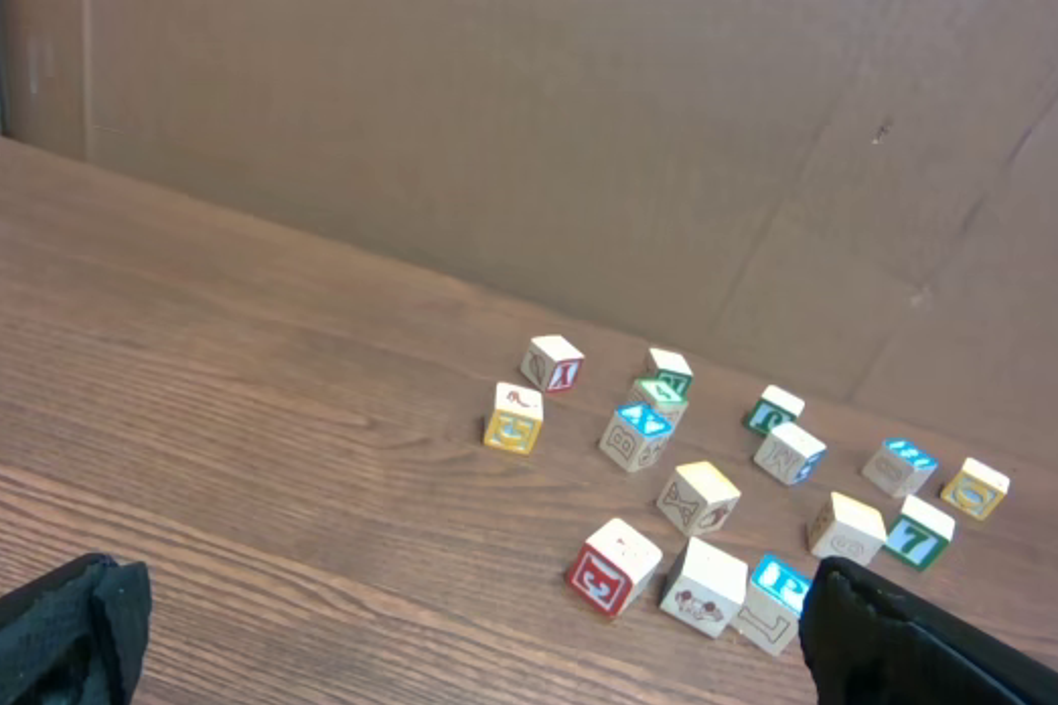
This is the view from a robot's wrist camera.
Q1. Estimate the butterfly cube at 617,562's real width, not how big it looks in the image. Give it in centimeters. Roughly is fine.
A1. Around 3 centimeters

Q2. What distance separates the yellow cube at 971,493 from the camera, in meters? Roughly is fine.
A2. Around 0.49 meters

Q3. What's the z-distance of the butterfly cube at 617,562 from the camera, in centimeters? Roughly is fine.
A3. Around 31 centimeters

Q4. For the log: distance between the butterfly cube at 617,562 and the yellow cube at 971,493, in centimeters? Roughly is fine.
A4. Around 37 centimeters

